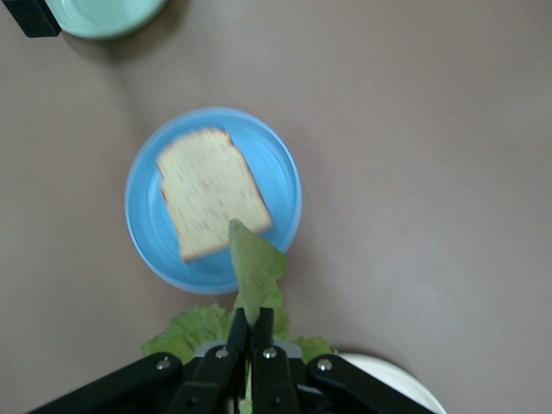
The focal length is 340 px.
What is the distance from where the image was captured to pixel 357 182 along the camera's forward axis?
36.1 cm

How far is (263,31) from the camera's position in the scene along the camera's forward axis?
15.59 inches

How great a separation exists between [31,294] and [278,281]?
1.014ft

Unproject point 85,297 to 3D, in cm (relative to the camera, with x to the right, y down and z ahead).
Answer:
(-23.0, 10.7, 39.6)

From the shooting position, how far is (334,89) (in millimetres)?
375

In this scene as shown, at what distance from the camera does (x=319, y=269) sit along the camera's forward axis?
35.7cm

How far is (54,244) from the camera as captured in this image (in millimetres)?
409

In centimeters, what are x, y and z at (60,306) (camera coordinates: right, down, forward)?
(-26.3, 11.9, 40.0)

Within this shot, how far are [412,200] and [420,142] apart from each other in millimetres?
63

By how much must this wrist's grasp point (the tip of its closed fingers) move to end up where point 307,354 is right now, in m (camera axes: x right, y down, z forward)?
(0.026, 0.014, 0.005)

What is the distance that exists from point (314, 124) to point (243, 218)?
13.2 cm

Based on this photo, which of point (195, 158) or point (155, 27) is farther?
point (155, 27)

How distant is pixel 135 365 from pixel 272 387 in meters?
0.049

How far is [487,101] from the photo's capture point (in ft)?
1.144

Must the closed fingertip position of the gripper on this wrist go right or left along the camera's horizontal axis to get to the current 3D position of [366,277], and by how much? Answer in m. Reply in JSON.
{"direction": "right", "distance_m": 0.104}

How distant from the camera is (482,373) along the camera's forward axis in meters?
0.322

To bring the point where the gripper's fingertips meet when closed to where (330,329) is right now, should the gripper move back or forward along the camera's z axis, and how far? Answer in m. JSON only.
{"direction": "forward", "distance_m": 0.184}

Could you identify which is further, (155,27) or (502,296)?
(155,27)

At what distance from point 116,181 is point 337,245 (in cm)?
27.4

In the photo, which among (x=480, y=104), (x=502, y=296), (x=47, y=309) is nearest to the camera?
(x=502, y=296)

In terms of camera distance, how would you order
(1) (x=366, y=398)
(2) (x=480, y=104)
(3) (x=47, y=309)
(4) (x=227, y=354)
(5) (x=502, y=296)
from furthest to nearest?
(3) (x=47, y=309)
(2) (x=480, y=104)
(5) (x=502, y=296)
(4) (x=227, y=354)
(1) (x=366, y=398)

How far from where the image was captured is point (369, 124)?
365 mm

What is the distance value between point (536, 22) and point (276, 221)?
1.132 feet

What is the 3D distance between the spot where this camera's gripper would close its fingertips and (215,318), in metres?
0.023

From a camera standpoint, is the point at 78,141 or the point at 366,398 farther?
the point at 78,141

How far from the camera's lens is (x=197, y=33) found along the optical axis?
41.0cm

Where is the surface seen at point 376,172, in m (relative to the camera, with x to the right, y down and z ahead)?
(0.106, -0.039, 0.359)
